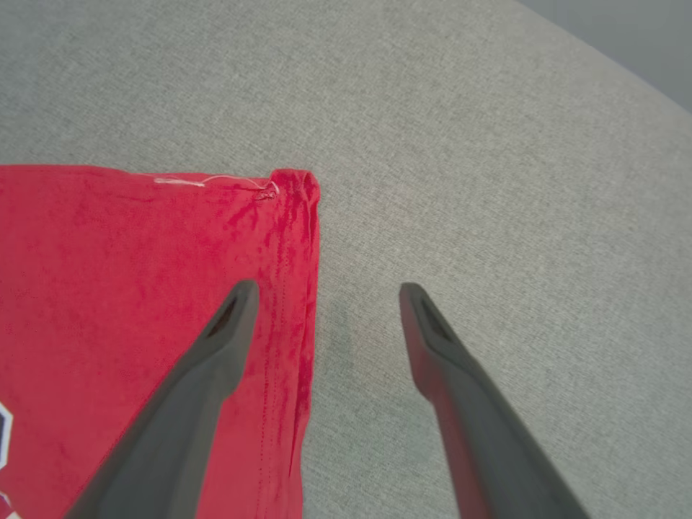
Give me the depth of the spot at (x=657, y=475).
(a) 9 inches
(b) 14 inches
a
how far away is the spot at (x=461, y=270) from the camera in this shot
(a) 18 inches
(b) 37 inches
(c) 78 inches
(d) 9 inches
d
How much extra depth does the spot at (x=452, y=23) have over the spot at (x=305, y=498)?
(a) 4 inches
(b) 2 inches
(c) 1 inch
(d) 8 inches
b
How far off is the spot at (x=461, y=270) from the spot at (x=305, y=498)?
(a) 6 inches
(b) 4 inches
a
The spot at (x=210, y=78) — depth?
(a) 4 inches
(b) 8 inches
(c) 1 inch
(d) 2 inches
b
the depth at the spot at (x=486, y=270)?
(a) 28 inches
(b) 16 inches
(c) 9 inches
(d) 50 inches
c
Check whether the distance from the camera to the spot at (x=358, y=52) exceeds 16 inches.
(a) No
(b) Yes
a
